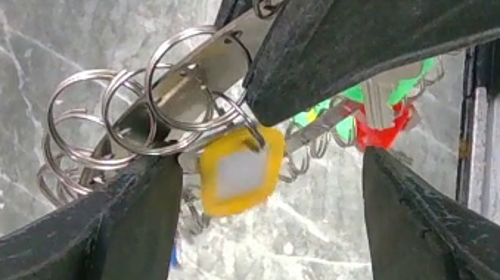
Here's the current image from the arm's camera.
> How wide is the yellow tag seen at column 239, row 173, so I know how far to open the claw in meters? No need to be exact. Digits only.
0.02
